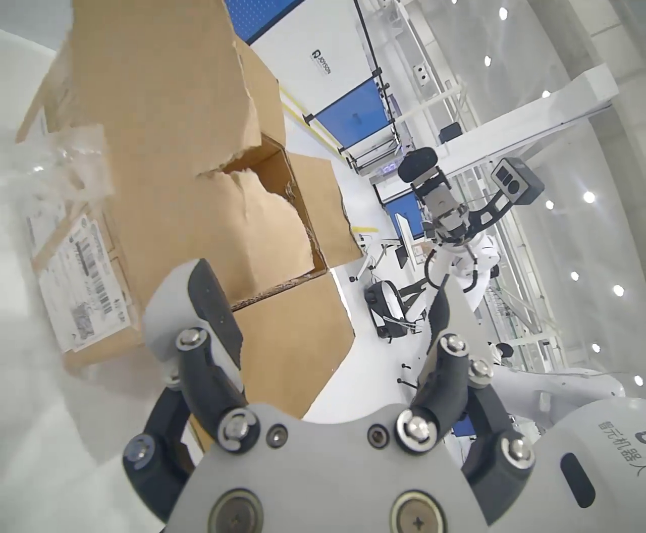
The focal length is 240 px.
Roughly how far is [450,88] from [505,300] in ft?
16.041

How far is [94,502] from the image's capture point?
185mm

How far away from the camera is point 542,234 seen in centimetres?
493.9

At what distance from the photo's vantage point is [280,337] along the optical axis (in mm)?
242

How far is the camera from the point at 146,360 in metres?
0.268

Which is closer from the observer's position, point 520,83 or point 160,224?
point 160,224

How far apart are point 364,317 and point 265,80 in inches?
106.05

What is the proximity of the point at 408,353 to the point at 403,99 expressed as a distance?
506.9 cm

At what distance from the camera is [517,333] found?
18.057ft

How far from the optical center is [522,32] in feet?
12.276

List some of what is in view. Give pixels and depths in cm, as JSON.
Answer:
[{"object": "labelled outer wall", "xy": [86, 283], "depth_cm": 16.7}]

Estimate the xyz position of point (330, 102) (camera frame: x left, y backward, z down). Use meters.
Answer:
(-0.041, -3.005, -2.090)

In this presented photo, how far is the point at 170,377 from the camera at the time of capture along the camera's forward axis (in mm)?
79

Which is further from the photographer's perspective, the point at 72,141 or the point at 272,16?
the point at 272,16

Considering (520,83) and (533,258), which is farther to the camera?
(533,258)

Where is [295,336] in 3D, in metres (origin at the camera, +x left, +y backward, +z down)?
(0.035, -0.264, 0.077)

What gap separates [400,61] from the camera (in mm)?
4743

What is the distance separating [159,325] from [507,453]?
0.368ft
